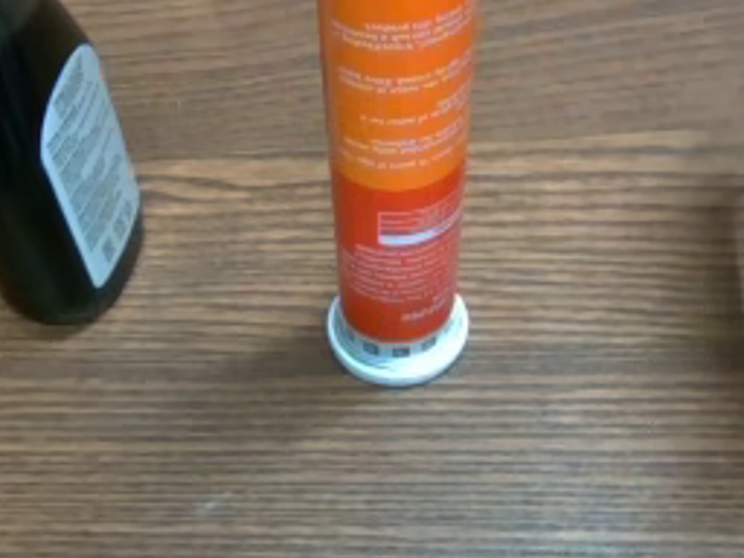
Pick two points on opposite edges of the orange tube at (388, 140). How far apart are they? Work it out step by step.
Physical size ≈ 2.5 cm
Opposite edges: (329, 140), (466, 140)
Size in the image = 466 - 329 = 137 px
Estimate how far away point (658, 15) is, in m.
0.293
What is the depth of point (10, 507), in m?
0.222
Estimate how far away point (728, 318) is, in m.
0.230
